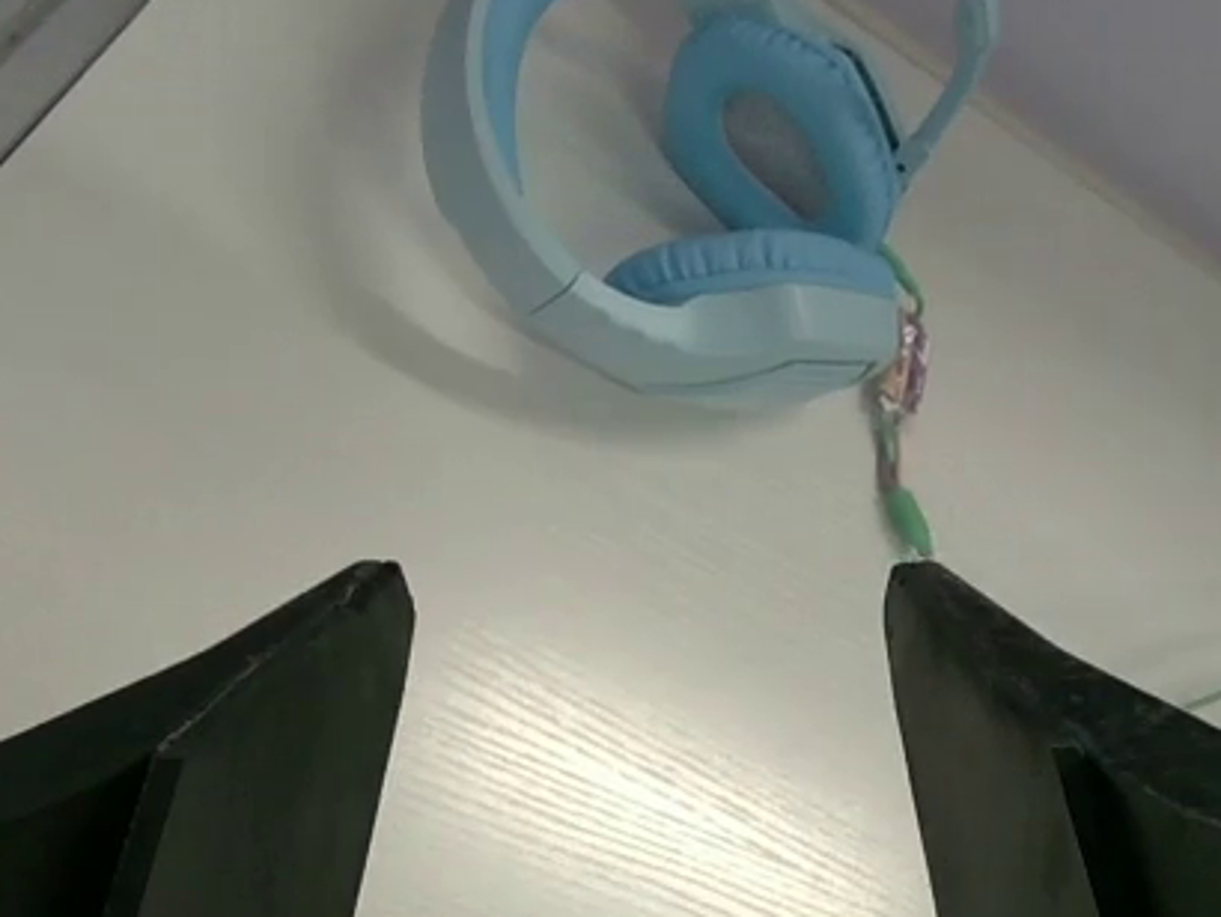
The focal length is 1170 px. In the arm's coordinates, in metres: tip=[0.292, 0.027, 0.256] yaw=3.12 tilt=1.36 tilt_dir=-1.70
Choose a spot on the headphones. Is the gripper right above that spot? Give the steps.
Headphones: at (769, 311)
Where the gripper would land: (309, 824)
Error right in the image ≈ 0.115 m
Error up in the image ≈ 0.163 m
Image right, in the arm's axes = (cos(yaw), sin(yaw)) = (cos(3.12), sin(3.12)) = (-1.000, 0.022)
Image up, in the arm's axes = (-sin(yaw), cos(yaw)) = (-0.022, -1.000)
Move = error right * image right + error up * image up = 0.115 * (-1.000, 0.022) + 0.163 * (-0.022, -1.000) = (-0.119, -0.160) m
Target = tip + move = (0.292, 0.027) + (-0.119, -0.160) = (0.173, -0.133) m
Distance to move = sqrt((-0.119)^2 + (-0.160)^2) = 0.199 m
Lined up (within 0.02 m)? 0.199 >= 0.02, so no
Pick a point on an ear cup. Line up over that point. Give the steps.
Ear cup: at (734, 58)
Where the gripper would land: (309, 824)
Error right in the image ≈ 0.113 m
Error up in the image ≈ 0.290 m
Image right, in the arm's axes = (cos(yaw), sin(yaw)) = (cos(3.12), sin(3.12)) = (-1.000, 0.022)
Image up, in the arm's axes = (-sin(yaw), cos(yaw)) = (-0.022, -1.000)
Move = error right * image right + error up * image up = 0.113 * (-1.000, 0.022) + 0.290 * (-0.022, -1.000) = (-0.119, -0.288) m
Target = tip + move = (0.292, 0.027) + (-0.119, -0.288) = (0.173, -0.261) m
Distance to move = sqrt((-0.119)^2 + (-0.288)^2) = 0.312 m
Lined up to begin with (within 0.02 m)? 0.312 >= 0.02, so no
